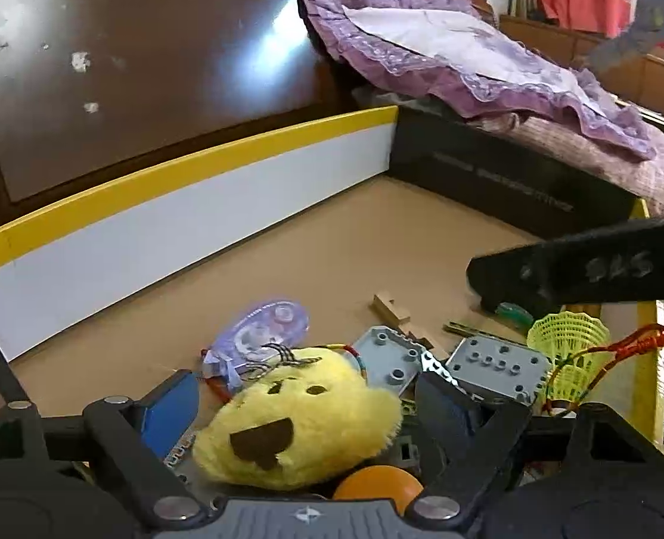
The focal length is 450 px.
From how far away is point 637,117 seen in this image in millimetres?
482

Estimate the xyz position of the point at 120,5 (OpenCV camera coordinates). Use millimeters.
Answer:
(-181, -231, 304)

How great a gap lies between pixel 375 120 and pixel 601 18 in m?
2.193

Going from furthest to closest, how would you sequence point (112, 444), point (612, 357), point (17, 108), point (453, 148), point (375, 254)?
point (453, 148) → point (375, 254) → point (17, 108) → point (612, 357) → point (112, 444)

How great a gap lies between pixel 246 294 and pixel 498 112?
0.370m

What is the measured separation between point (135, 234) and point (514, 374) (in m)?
0.269

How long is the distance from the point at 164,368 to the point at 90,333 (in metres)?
0.064

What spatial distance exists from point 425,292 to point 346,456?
8.40 inches

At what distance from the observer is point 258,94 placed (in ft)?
1.469

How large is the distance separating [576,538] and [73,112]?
1.202 ft

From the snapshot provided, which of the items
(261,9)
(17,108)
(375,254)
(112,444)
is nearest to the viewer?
(112,444)

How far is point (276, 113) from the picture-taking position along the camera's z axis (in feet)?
1.551

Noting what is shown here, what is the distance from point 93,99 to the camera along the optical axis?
0.295 m

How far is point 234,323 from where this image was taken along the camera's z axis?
0.278m

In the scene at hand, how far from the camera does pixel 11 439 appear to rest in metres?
0.074

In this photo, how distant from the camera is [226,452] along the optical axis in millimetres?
174

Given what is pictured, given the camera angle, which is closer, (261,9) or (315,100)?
(261,9)

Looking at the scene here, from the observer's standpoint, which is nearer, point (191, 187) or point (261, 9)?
point (191, 187)

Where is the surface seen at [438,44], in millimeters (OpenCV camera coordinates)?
(154, -319, 562)

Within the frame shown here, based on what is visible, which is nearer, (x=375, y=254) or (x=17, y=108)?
(x=17, y=108)

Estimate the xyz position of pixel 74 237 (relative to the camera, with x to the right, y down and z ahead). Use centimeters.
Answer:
(-16.2, -2.1, 24.7)

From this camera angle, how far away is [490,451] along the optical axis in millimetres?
78

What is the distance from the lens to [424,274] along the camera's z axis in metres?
0.384
